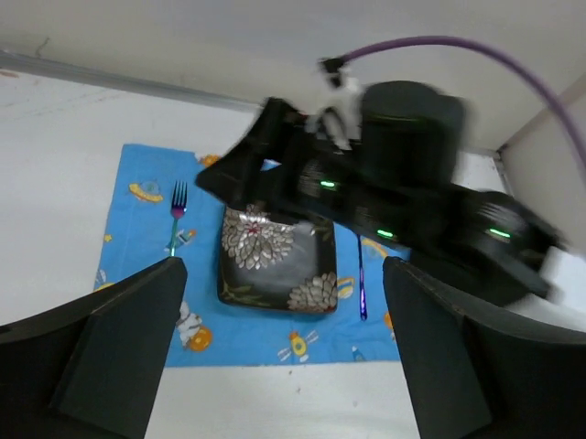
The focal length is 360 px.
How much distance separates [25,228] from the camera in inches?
19.54

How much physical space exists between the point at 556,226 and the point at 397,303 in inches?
34.08

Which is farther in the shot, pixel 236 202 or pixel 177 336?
pixel 177 336

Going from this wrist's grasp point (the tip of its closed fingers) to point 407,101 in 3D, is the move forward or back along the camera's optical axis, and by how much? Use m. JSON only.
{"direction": "forward", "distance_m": 0.071}

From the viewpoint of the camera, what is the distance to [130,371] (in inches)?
3.97

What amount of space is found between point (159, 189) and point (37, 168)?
17.8cm

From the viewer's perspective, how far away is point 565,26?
2.114 feet

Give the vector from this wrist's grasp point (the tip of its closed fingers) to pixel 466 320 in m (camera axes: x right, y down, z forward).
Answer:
(0.044, 0.005, -0.070)

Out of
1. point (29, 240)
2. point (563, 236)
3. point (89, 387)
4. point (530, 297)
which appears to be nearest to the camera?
point (89, 387)

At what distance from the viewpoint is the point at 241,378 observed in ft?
1.629

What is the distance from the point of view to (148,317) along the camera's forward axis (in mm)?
113

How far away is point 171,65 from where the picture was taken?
0.654 meters

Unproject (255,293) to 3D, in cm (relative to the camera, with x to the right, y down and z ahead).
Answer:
(-6.0, 10.4, 54.4)

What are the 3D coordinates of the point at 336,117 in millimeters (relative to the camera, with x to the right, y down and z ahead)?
(27, -72, 239)

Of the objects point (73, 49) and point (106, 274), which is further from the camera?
point (73, 49)

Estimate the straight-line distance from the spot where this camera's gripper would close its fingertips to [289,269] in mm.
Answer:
437

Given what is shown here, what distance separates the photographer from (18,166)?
531mm

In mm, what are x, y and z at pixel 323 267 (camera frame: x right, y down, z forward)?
(46, 71, 594)

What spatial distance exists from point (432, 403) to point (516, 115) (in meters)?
0.939

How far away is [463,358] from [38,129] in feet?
2.259

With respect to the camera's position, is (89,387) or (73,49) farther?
(73,49)

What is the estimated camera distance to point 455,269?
9.14 inches

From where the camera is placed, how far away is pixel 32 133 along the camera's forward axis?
0.561 metres

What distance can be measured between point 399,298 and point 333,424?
0.459 metres

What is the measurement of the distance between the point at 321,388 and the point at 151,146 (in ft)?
1.579

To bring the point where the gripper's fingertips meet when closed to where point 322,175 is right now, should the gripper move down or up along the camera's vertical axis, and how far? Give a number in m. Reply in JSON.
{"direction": "up", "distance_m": 0.054}

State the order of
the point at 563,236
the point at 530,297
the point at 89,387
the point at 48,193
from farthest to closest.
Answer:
the point at 563,236
the point at 48,193
the point at 530,297
the point at 89,387
